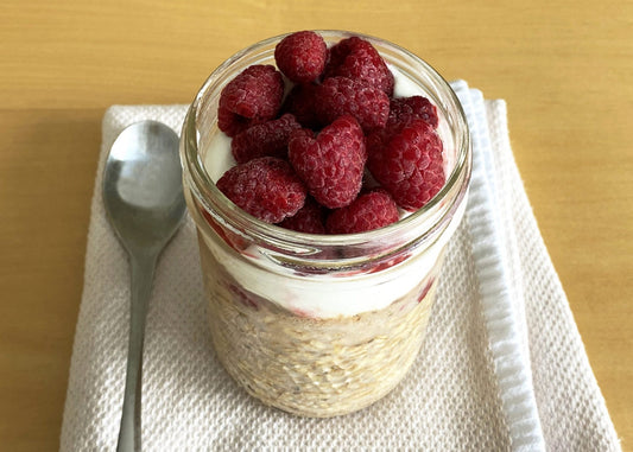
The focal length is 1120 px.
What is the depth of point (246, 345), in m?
0.353
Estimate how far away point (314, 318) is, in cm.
32.5
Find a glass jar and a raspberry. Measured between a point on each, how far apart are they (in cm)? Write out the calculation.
Glass jar: pixel (320, 280), depth ~ 30.7 cm
Raspberry: pixel (330, 161), depth ~ 29.4 cm
Gap in the image plane ~ 3.2 cm
Depth gap = 30.7 - 29.4 = 1.3 cm
Distance = sqrt(gap in the image plane**2 + depth gap**2) = sqrt(3.2**2 + 1.3**2) = 3.5 cm
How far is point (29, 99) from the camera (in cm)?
47.6
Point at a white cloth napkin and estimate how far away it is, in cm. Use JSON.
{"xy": [441, 395], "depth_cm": 37.9}
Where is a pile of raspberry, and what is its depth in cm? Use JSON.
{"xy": [327, 140], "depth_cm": 29.6}
